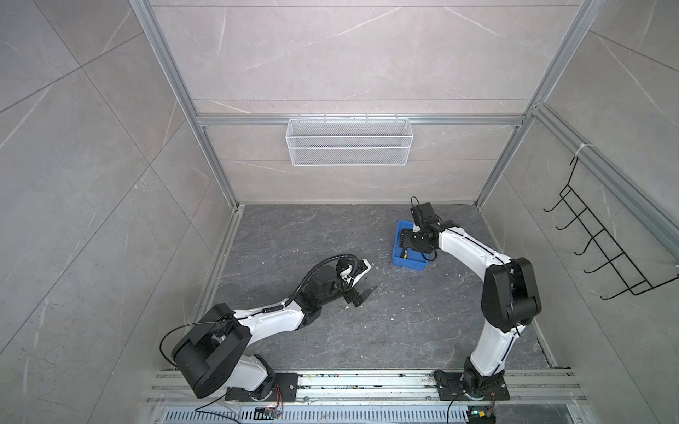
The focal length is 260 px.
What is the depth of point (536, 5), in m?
0.710
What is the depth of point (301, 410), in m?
0.719
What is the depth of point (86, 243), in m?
0.560
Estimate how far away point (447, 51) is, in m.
0.790
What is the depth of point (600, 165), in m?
0.666
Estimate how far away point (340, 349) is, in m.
0.821
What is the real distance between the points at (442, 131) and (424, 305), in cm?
66.0
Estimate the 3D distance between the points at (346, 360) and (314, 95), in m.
0.878
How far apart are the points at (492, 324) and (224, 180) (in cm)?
110.9
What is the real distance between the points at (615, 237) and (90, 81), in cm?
130.5
